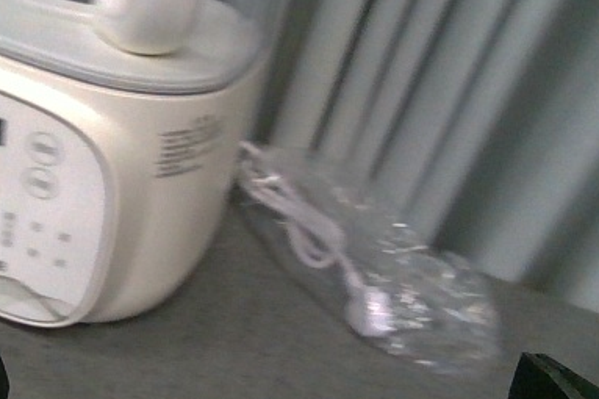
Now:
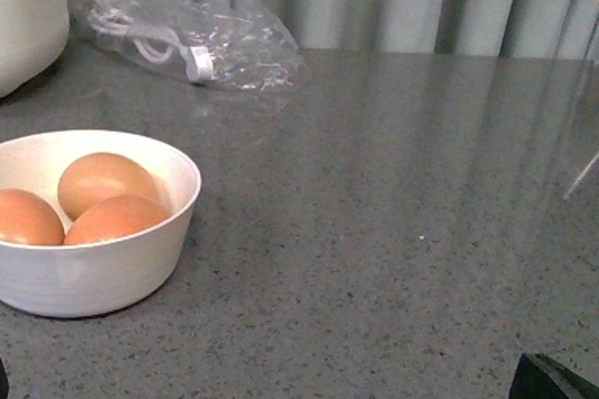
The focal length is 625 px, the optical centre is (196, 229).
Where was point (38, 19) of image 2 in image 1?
[197, 236]
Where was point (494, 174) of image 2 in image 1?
out of view
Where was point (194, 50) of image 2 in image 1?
[368, 294]
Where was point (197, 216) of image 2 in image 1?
out of view
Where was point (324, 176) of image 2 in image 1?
out of view
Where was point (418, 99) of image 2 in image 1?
out of view
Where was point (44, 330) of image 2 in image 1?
out of view
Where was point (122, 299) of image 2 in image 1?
out of view
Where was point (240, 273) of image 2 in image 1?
out of view
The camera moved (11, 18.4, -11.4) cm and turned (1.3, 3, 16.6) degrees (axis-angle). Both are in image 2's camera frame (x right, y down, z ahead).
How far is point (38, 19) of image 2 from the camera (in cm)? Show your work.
Same point in image 1: (197, 236)
Lens distortion: small
Corrected for the turn = (197, 236) rotated by (-1.3, -3, -16.6) degrees = (169, 254)
Shift in y = 254 − 19 = 235 px
Pixels from centre = 254 − 229 = 25 px
Depth = (focal length × move down − pixels from centre × move ahead) / shift = (625 × 18.4 − 25 × (-11.4)) / 235 = (11500 − (-285)) / 235 = 11785 / 235 = 50.1 cm
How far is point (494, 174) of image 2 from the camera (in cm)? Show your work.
Same point in image 1: out of view, so can't triangulate
Depth ≈ 41.5 cm
